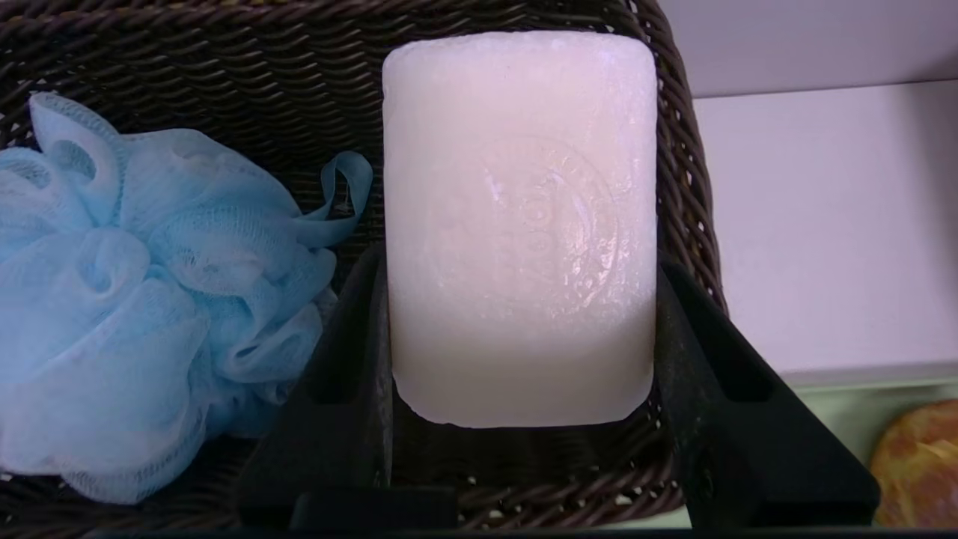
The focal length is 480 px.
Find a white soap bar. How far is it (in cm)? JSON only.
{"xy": [520, 109], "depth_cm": 10.1}
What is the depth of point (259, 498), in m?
0.068
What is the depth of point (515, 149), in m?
0.102
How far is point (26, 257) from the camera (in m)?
0.141
